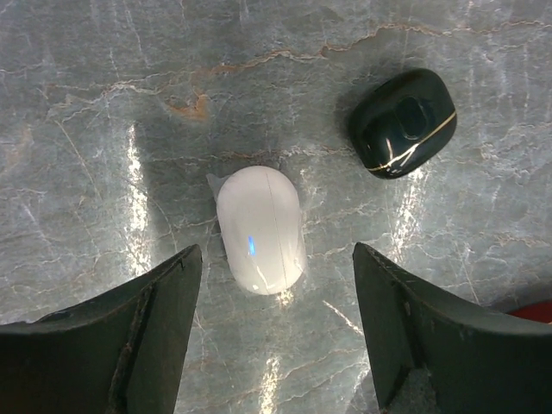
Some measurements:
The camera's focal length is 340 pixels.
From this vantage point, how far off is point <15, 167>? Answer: Approx. 0.148 metres
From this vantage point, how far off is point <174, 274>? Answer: Approx. 0.111 metres
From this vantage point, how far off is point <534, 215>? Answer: Approx. 0.226 metres
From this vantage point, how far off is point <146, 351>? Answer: Approx. 0.088 metres
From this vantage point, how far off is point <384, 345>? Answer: Approx. 0.106 metres
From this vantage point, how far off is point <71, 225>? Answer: Approx. 0.161 metres
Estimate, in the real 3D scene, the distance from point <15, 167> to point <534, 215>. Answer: Approx. 0.301 metres
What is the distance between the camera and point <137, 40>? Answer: Approx. 0.144 metres
